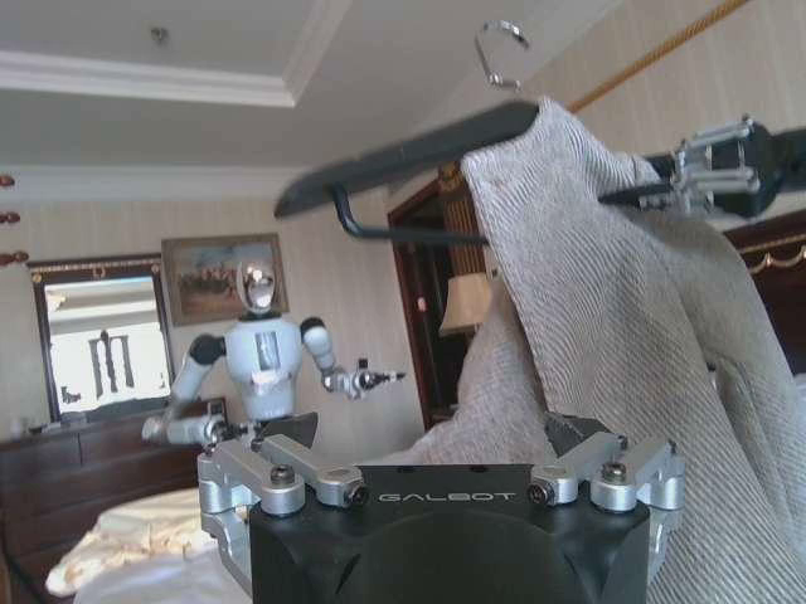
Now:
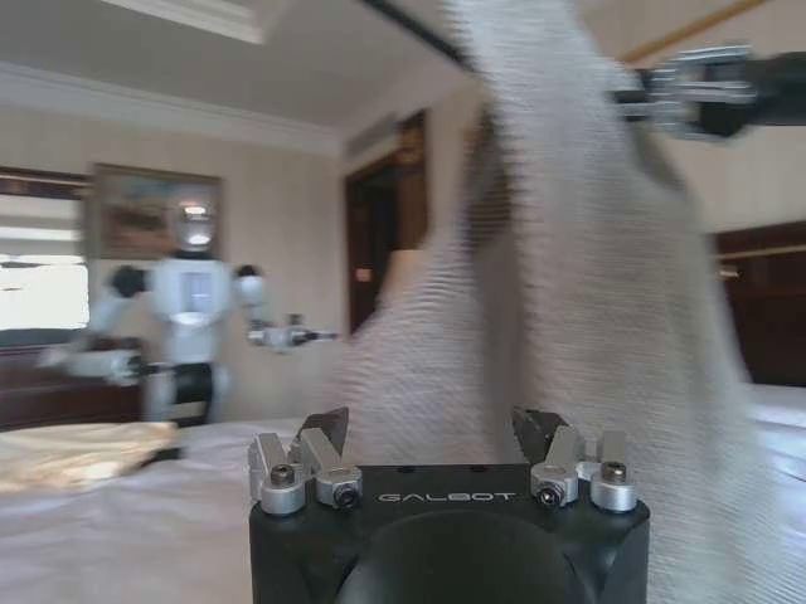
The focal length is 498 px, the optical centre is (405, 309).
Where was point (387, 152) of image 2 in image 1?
[427, 183]
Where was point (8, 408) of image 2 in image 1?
[115, 476]
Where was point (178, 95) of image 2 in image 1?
[227, 165]
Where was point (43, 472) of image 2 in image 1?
[157, 541]
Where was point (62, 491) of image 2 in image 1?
[176, 558]
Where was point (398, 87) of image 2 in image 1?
[429, 120]
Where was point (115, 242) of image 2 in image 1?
[187, 309]
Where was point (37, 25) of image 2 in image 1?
[104, 130]
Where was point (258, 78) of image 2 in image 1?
[297, 137]
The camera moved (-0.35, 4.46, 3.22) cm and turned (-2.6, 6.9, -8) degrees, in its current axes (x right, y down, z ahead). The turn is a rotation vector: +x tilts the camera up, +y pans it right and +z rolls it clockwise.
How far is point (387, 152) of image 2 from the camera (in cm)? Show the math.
In image 1: (427, 183)
Lens distortion: small
Corrected for the turn = (427, 183) rotated by (2.6, -6.9, 8) degrees = (386, 159)
Shift in y = 159 - 152 = 7 px, too small to triangulate
Depth by eye ≈ 357.4 cm
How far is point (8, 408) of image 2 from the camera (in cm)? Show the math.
In image 1: (115, 476)
Lens distortion: small
Corrected for the turn = (115, 476) rotated by (2.6, -6.9, 8) degrees = (12, 415)
Shift in y = 415 - 408 = 7 px, too small to triangulate
Depth by eye ≈ 249.8 cm
